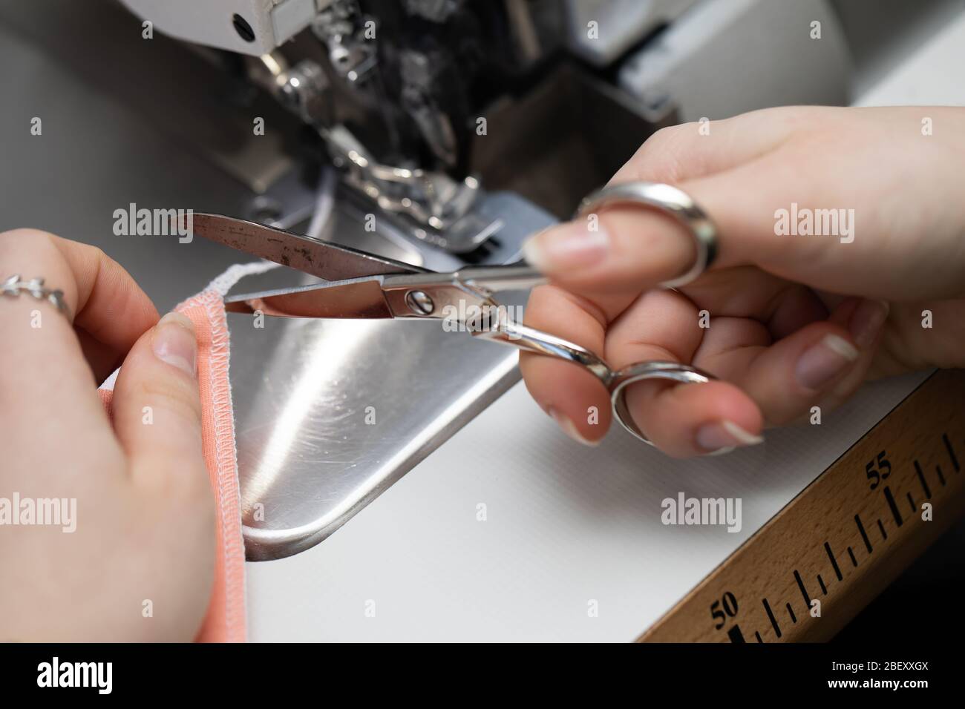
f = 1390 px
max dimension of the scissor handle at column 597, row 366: 0.05 m
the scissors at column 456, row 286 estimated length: 0.11 m
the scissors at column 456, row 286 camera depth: 0.29 m
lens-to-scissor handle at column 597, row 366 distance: 0.30 m
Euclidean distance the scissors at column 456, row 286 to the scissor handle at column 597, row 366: 0.04 m
